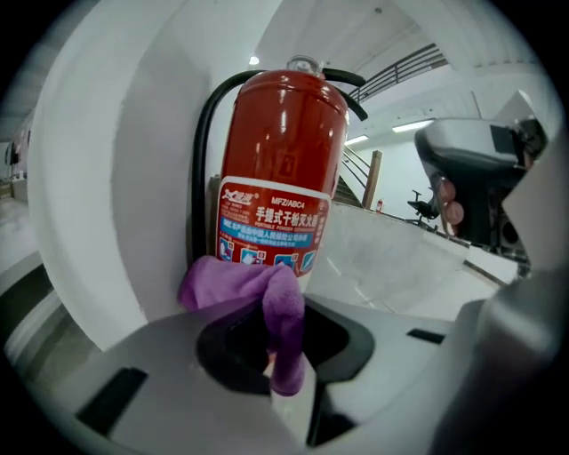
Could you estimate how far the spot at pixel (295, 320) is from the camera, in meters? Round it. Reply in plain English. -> The spot at pixel (295, 320) lies at roughly 0.08 m from the camera.
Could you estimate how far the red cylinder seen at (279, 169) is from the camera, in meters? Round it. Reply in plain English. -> The red cylinder seen at (279, 169) lies at roughly 0.09 m from the camera.
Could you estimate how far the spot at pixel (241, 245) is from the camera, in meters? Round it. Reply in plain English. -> The spot at pixel (241, 245) lies at roughly 0.11 m from the camera.
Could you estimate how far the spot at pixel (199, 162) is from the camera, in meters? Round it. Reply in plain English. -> The spot at pixel (199, 162) lies at roughly 0.11 m from the camera.
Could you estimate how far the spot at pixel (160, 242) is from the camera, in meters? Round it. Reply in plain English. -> The spot at pixel (160, 242) lies at roughly 0.08 m from the camera.
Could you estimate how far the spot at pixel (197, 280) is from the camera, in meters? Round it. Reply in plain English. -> The spot at pixel (197, 280) lies at roughly 0.11 m from the camera.
